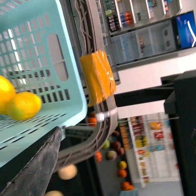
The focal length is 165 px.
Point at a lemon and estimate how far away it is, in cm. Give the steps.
Pixel: (24, 106)
Edges: (14, 119), (33, 94)
Size in pixels = sqrt((33 - 14)**2 + (119 - 94)**2) = 31 px
Actual size ~ 6.2 cm
Distance from the camera = focal length * actual size / size in pixels = 165 * 6.2 / 31 = 33.0 cm
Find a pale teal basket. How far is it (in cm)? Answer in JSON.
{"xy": [42, 23], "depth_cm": 35.3}
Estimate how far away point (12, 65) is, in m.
0.376
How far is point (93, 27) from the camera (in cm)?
15.8
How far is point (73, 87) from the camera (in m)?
0.369
